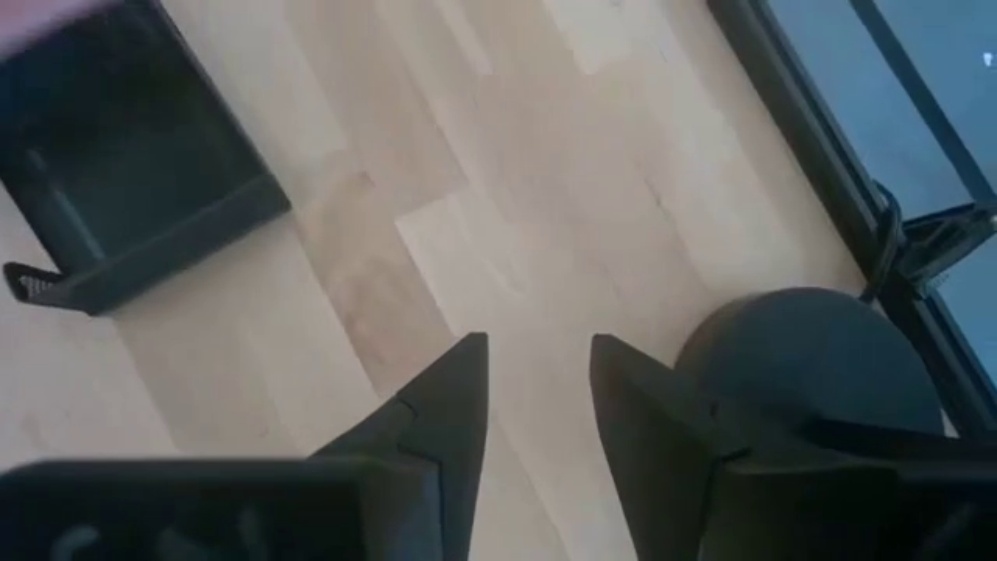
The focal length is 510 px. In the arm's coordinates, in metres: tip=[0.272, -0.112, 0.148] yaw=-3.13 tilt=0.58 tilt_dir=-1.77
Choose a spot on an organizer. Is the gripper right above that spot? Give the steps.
Organizer: pixel (134, 178)
Where the gripper would land: (475, 376)
Offset right in the picture ≈ -0.173 m
Offset up in the picture ≈ 0.096 m
Picture right, in the arm's axes = (cos(yaw), sin(yaw)) = (cos(-3.13), sin(-3.13)) = (-1.000, -0.012)
Picture up, in the arm's axes = (-sin(yaw), cos(yaw)) = (0.012, -1.000)
Move = offset right · picture right + offset up · picture up = -0.173 · (-1.000, -0.012) + 0.096 · (0.012, -1.000) = (0.174, -0.094) m
Target = tip + move = (0.272, -0.112) + (0.174, -0.094) = (0.446, -0.206) m
Distance to move = √(0.174² + (-0.094)²) = 0.198 m
Lined up (within 0.02 m)? 0.198 ≥ 0.02, so no
